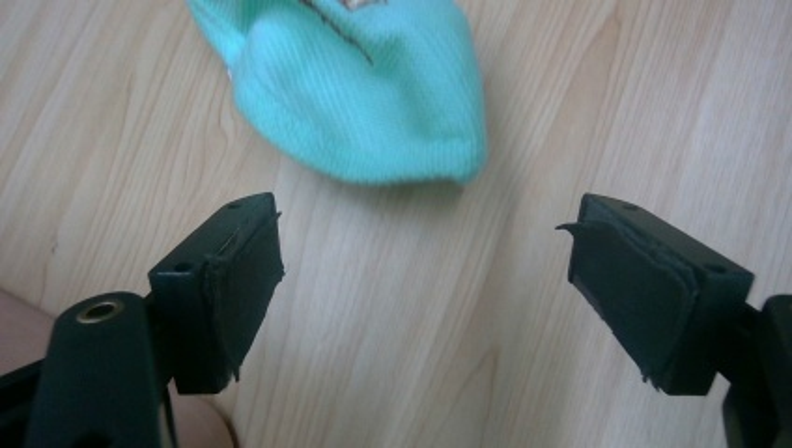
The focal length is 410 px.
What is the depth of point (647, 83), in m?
0.154
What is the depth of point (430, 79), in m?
0.136
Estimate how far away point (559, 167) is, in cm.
15.6
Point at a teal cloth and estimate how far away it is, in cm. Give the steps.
Location: (355, 79)
Edges: (234, 92), (480, 92)
Apparent span = 480 − 234 = 246 px
Physical span ≈ 9.3 cm
Depth = focal length × physical span / apparent span = 410 × 9.3 / 246 = 15.5 cm
